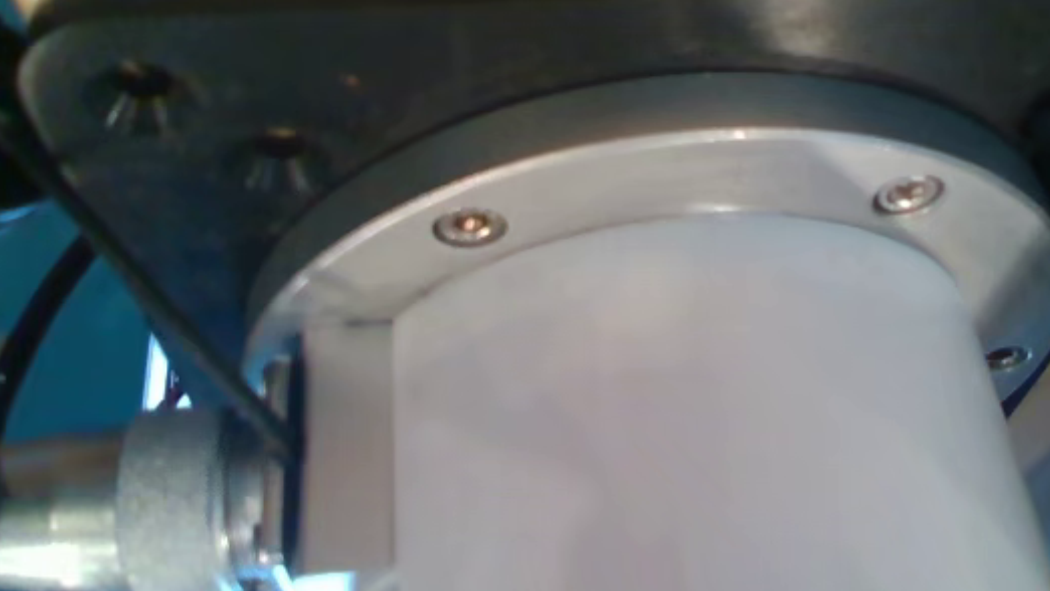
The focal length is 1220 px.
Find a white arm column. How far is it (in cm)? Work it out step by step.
Pixel: (698, 493)
Opposite edges: (395, 484), (1022, 484)
Span in pixels = 1022 - 395 = 627 px
Real span ≈ 8.1 cm
Depth = focal length * real span / span in pixels = 1220 * 8.1 / 627 = 15.8 cm
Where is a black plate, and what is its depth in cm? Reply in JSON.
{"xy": [580, 13], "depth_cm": 13.0}
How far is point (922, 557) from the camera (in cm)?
14.2
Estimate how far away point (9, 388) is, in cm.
20.9
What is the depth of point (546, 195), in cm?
14.4
